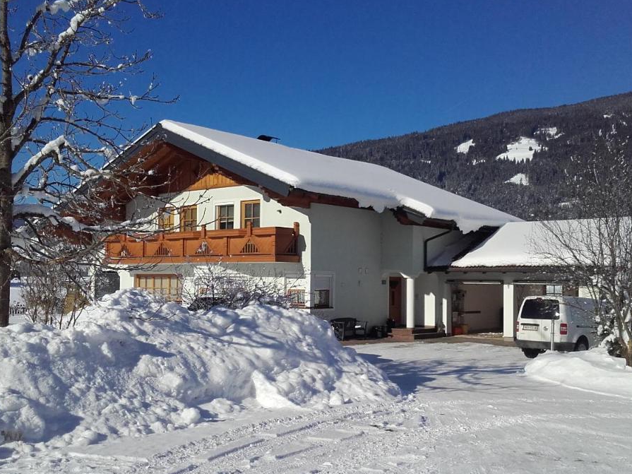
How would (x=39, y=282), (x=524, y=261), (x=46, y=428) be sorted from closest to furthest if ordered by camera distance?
(x=46, y=428), (x=39, y=282), (x=524, y=261)

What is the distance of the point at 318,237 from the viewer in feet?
81.1

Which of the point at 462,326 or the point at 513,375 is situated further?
the point at 462,326

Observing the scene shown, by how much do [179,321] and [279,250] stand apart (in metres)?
12.7

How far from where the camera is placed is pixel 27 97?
33.8ft

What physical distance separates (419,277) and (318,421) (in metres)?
19.0

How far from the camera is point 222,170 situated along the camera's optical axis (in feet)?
84.9

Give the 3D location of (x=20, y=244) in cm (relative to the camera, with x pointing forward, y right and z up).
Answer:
(1016, -432, -11)

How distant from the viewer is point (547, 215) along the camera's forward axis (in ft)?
83.0

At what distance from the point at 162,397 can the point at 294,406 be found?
1877mm

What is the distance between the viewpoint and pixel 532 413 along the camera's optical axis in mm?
10298

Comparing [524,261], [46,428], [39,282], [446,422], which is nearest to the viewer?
[46,428]

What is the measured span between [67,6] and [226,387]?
5922 mm

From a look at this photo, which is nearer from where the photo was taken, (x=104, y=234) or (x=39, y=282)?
(x=104, y=234)

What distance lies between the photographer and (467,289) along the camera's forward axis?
92.8 feet

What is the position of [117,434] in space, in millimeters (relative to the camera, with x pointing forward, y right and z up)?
(7751, -2243, -2228)

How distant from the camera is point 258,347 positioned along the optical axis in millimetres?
10761

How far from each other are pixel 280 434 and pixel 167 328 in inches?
124

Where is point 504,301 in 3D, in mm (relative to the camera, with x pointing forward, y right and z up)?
(25030, 6903, -2380)

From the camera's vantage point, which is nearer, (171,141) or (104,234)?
(104,234)

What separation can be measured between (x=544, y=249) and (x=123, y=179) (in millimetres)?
15982

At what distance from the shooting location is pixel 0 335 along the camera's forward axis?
339 inches

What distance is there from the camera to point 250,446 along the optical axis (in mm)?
7616
